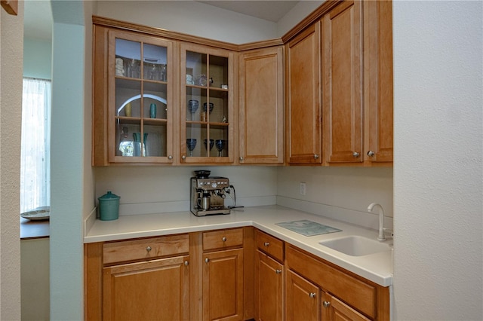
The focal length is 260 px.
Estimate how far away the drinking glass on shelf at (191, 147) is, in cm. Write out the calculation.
Opposite edges: (191, 138), (191, 156)
Physical size ≈ 15.2 cm
Size in the image = 156 - 138 = 18 px
Depth = focal length * physical size / size in the image = 260 * 15.2 / 18 = 219.6 cm
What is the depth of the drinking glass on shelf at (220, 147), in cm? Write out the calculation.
Opposite edges: (220, 139), (219, 156)
Physical size ≈ 15.5 cm
Size in the image = sqrt((220 - 219)^2 + (156 - 139)^2) = 17 px
Depth = focal length * physical size / size in the image = 260 * 15.5 / 17 = 237.1 cm
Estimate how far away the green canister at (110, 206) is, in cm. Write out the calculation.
Opposite edges: (108, 191), (108, 220)
Physical size ≈ 23.4 cm
Size in the image = 220 - 191 = 29 px
Depth = focal length * physical size / size in the image = 260 * 23.4 / 29 = 209.8 cm
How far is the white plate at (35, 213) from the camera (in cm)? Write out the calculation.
Opposite edges: (20, 215), (49, 212)
Physical size ≈ 28.8 cm
Size in the image = sqrt((49 - 20)^2 + (215 - 212)^2) = 29 px
Depth = focal length * physical size / size in the image = 260 * 28.8 / 29 = 258.2 cm
